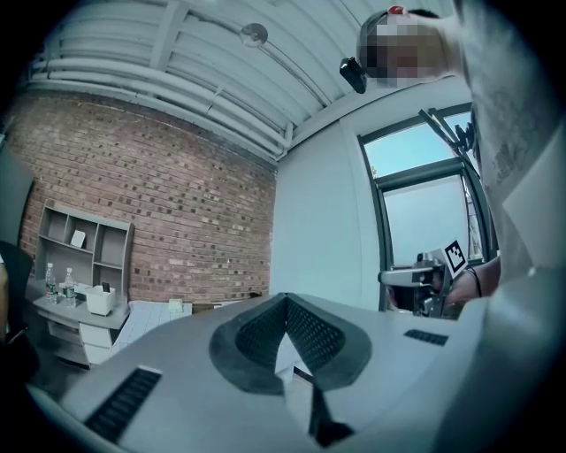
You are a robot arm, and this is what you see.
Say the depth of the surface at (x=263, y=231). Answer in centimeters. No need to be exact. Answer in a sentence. Seen from the camera, the surface at (x=263, y=231) lies at a depth of 159 cm.
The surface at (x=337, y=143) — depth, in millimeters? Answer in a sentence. Seen from the camera, the surface at (x=337, y=143) lies at a depth of 1255 mm.
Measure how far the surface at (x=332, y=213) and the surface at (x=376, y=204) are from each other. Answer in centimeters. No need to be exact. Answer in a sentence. The direct distance between the surface at (x=332, y=213) and the surface at (x=376, y=204) works out to 38 cm.
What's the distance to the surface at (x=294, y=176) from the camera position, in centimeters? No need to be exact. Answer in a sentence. Looking through the camera, the surface at (x=294, y=176) is about 163 cm away.
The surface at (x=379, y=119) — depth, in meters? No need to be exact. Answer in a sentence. The distance from the camera to the surface at (x=379, y=119) is 1.04 m.
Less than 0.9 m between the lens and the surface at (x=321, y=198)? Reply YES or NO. NO
